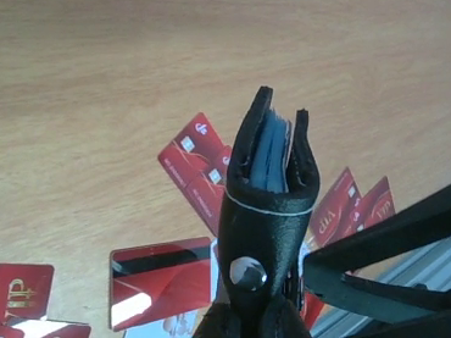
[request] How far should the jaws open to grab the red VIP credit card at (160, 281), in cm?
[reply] The red VIP credit card at (160, 281): about 5.5 cm.
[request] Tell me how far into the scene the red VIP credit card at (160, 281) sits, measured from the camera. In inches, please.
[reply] Its depth is about 13.5 in.
